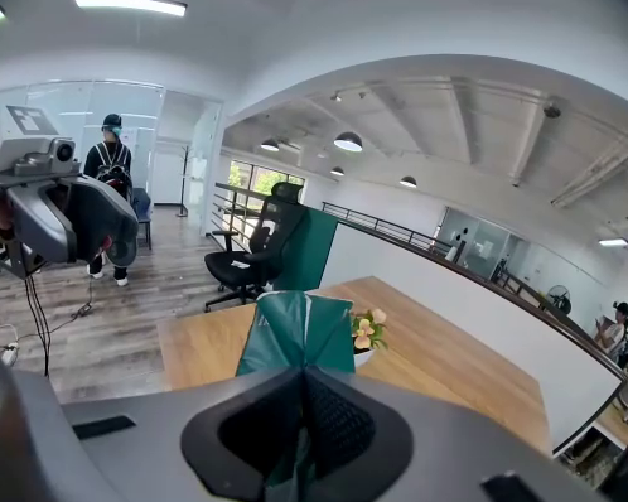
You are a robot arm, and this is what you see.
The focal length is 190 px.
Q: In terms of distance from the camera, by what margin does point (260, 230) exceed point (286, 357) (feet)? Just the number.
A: 5.3
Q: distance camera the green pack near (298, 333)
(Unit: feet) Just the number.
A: 0.4
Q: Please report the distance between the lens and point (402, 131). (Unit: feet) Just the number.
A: 14.1
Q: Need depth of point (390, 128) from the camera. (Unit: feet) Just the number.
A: 14.2
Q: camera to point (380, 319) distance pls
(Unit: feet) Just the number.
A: 1.2
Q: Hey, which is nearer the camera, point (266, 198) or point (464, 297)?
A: point (464, 297)
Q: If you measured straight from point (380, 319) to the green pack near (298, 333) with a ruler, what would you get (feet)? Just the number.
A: 1.0
